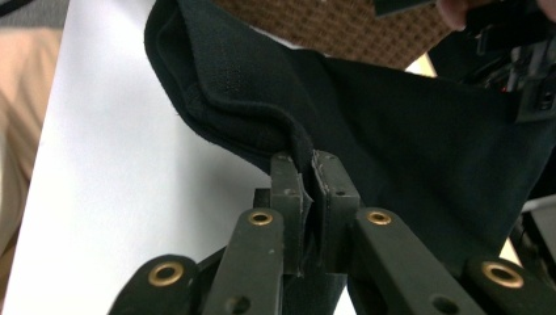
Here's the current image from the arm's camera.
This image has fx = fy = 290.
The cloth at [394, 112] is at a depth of 20 centimetres.
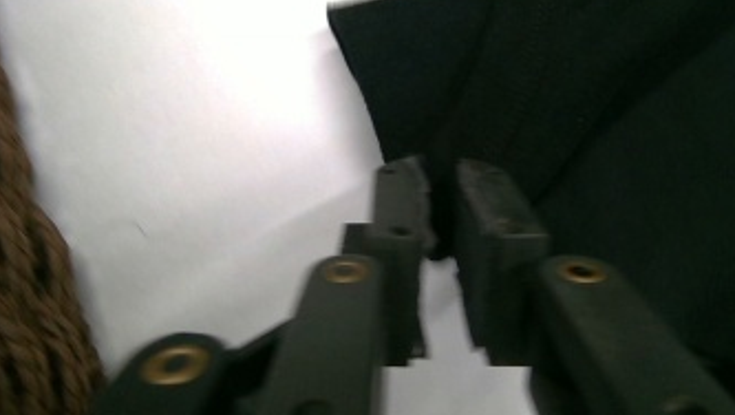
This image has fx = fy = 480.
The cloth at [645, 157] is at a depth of 15 centimetres.
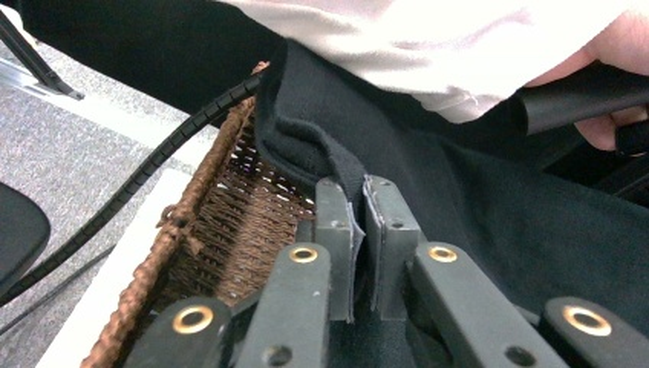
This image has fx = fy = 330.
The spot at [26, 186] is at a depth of 88 centimetres.
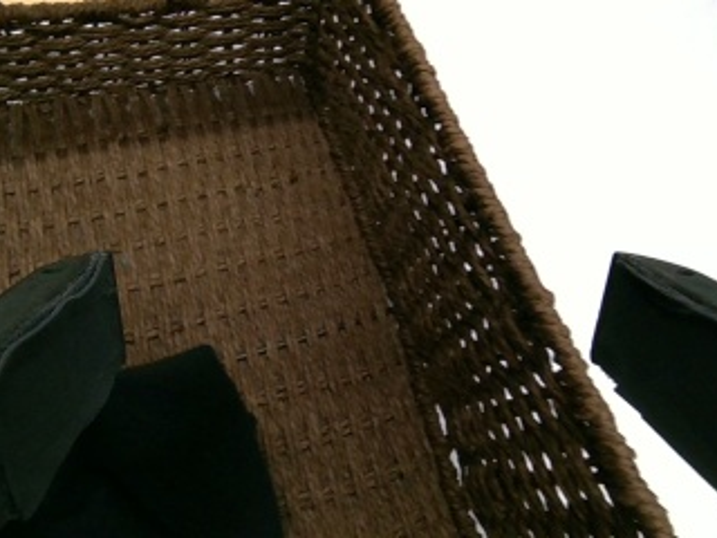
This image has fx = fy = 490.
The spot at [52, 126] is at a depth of 28 centimetres.
